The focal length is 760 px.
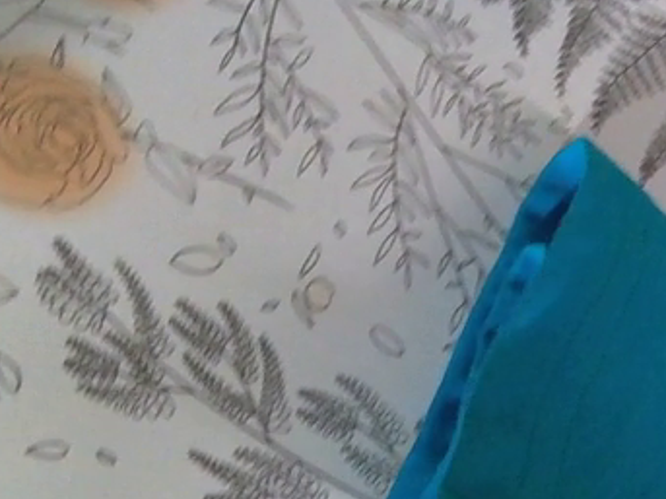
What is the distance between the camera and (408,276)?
155 mm

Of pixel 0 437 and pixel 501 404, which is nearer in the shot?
pixel 0 437

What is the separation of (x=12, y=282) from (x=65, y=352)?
14 mm

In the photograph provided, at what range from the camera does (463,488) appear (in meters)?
0.140

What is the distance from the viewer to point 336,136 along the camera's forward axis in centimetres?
15.6

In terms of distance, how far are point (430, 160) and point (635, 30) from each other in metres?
0.074

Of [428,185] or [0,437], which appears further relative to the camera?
[428,185]

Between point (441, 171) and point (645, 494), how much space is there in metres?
0.082

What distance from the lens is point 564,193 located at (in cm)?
16.2

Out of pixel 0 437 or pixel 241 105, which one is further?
pixel 241 105

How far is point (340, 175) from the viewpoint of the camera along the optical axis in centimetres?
15.5

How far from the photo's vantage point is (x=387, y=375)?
148 millimetres

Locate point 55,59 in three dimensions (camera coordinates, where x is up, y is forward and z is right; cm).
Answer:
(3.4, 14.2, -4.9)

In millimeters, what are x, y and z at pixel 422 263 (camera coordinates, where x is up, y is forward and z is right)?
(-3, 156, 19)

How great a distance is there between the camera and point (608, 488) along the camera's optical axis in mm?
150

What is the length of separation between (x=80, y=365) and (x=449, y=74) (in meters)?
0.097

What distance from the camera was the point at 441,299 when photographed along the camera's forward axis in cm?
15.6

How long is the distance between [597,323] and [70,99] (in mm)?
111

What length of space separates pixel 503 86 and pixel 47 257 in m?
0.103

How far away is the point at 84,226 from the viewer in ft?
0.450

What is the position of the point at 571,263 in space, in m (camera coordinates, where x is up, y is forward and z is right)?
(-0.003, 0.155, 0.050)
